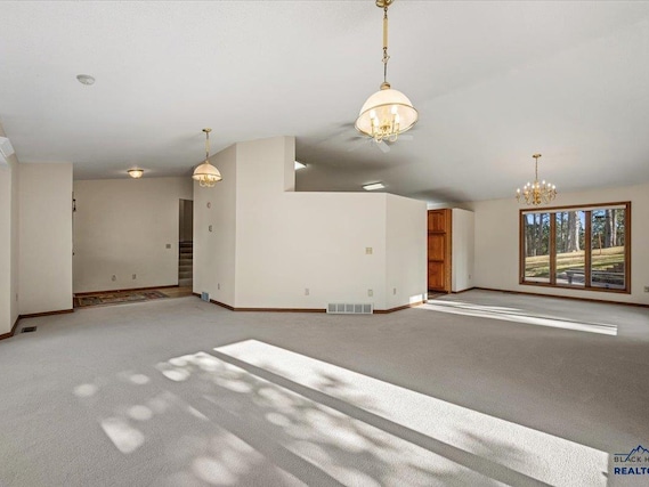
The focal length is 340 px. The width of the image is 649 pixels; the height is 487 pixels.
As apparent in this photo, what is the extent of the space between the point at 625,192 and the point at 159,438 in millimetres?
9596

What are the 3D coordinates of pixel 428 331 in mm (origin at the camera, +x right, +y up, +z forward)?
(1540, -1301, 4992)

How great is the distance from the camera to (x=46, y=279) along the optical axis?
593cm

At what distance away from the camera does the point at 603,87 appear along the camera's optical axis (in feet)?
13.7

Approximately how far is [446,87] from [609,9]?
1.72m

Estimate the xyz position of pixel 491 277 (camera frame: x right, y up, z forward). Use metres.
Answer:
(4.70, -0.96, 9.49)

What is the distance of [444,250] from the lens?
355 inches

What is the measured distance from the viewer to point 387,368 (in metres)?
3.46

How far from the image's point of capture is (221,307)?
6593mm

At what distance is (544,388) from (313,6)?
3.80 meters

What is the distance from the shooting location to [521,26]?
10.2ft

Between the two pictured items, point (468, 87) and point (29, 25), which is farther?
point (468, 87)

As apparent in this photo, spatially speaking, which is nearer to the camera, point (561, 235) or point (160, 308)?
point (160, 308)

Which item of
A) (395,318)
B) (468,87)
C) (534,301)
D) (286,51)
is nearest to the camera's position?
(286,51)

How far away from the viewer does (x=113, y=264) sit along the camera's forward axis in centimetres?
862

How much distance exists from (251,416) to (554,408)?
92.5 inches

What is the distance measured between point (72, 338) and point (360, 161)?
20.4 feet

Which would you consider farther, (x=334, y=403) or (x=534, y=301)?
(x=534, y=301)

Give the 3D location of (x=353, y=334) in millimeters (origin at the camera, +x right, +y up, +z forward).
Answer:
(404, -1287, 4760)

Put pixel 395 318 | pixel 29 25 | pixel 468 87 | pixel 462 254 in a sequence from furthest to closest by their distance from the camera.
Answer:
pixel 462 254 → pixel 395 318 → pixel 468 87 → pixel 29 25

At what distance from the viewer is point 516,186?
819 centimetres

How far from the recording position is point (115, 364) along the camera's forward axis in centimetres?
354

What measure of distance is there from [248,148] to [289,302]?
117 inches
